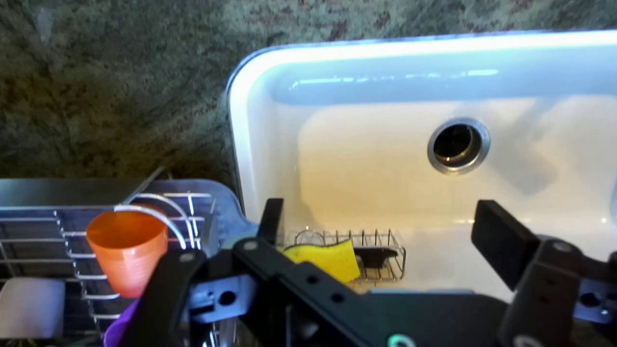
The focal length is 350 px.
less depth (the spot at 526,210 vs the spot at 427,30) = spot at 427,30
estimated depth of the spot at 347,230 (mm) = 669
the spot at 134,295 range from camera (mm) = 388
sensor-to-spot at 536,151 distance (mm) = 630
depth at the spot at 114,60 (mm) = 395
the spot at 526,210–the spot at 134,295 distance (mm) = 667
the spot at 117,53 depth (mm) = 392
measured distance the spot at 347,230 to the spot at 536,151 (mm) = 364
